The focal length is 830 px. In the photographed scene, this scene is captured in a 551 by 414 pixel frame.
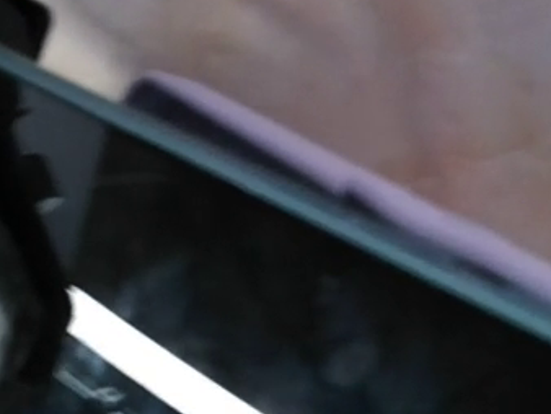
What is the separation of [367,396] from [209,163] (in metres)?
0.033

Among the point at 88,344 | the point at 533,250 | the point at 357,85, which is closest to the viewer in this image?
the point at 88,344

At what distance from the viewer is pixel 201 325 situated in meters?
0.096

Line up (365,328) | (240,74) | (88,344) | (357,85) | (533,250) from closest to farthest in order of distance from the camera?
1. (365,328)
2. (88,344)
3. (533,250)
4. (357,85)
5. (240,74)

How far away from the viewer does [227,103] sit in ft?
0.657

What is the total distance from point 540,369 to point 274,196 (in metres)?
0.034

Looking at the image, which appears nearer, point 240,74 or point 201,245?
point 201,245

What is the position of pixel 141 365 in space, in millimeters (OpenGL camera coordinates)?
(-17, -20, -102)

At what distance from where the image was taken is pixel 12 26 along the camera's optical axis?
16.2 cm

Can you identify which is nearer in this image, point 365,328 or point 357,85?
point 365,328

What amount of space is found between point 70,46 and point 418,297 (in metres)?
0.202

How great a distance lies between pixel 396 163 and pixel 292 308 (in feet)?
0.263

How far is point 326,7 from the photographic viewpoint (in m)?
0.180

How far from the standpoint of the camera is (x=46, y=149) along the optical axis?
4.54 inches

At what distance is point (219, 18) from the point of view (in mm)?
206

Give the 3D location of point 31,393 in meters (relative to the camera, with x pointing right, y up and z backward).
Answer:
(-0.035, -0.027, -0.115)

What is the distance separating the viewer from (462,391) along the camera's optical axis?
7.6 centimetres

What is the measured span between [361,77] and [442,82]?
0.068 feet

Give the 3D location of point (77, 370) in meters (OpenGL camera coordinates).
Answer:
(-0.027, -0.022, -0.110)

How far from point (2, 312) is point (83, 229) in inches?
0.65

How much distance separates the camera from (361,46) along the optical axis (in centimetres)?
17.2

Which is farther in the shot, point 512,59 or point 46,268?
point 512,59

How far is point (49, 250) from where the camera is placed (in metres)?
0.114
